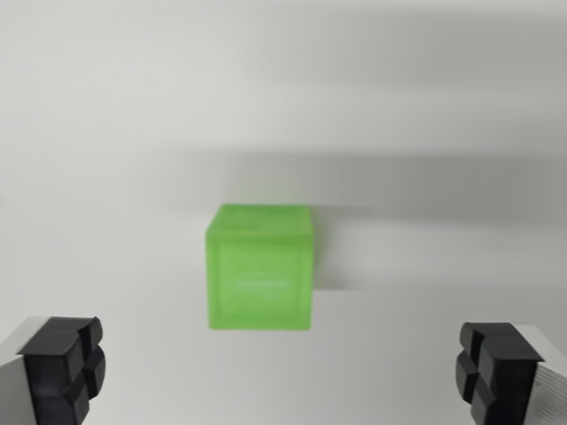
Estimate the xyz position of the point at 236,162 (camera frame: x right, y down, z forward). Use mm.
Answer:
(-31, -29, 256)

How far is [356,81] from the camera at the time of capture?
0.243m

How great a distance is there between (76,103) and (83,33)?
3.7cm

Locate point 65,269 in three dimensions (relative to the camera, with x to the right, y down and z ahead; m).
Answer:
(-0.137, 0.034, 0.275)

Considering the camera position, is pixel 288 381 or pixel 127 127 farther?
pixel 288 381

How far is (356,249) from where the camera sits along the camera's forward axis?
0.269 metres

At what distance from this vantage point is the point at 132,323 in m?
0.285

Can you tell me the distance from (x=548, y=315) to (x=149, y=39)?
284mm

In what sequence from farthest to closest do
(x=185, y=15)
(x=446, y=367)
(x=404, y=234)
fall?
(x=446, y=367), (x=404, y=234), (x=185, y=15)

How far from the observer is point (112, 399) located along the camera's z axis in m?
0.301

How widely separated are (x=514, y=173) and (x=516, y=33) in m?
0.075

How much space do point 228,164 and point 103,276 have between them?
0.345 ft

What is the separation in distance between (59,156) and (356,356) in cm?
21.6

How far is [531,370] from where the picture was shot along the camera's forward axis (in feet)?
0.293

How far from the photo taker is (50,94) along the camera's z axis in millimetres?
247

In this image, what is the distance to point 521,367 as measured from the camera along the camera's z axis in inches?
3.52

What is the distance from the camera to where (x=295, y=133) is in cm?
25.1

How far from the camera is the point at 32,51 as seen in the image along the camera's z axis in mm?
241

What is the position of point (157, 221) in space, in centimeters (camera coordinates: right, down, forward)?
(-7.9, 0.5, 26.6)

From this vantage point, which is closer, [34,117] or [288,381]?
[34,117]

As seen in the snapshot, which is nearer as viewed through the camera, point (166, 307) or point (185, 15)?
point (185, 15)

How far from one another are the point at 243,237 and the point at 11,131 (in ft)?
0.496

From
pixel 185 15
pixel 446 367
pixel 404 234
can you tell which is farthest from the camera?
pixel 446 367
